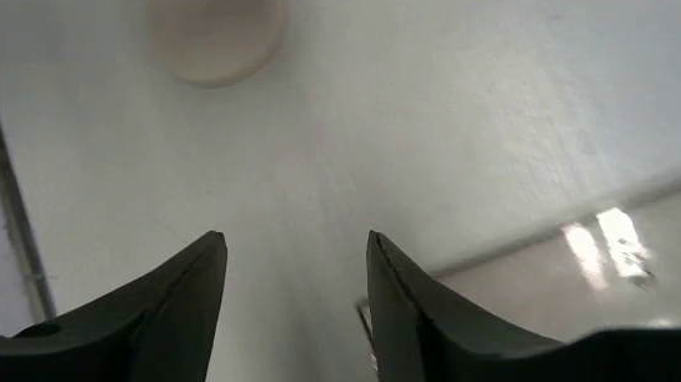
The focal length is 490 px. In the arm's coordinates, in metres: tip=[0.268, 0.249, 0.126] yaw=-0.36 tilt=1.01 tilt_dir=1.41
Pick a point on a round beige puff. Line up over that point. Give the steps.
Round beige puff: at (218, 1)
Going straight down, the gripper lands at: (368, 239)
Gap right in the image: about -0.083 m
Gap up in the image: about 0.133 m
Image right, in the arm's axes = (cos(yaw), sin(yaw)) = (cos(-0.36), sin(-0.36)) = (0.936, -0.352)
Image up, in the arm's axes = (-sin(yaw), cos(yaw)) = (0.352, 0.936)
Move = gap right * image right + gap up * image up = -0.083 * (0.936, -0.352) + 0.133 * (0.352, 0.936) = (-0.031, 0.154) m
Target = tip + move = (0.268, 0.249) + (-0.031, 0.154) = (0.237, 0.403) m
Length of the move = sqrt((-0.031)^2 + 0.154^2) = 0.157 m
Lined up before the move (within 0.02 m)? 0.157 >= 0.02, so no
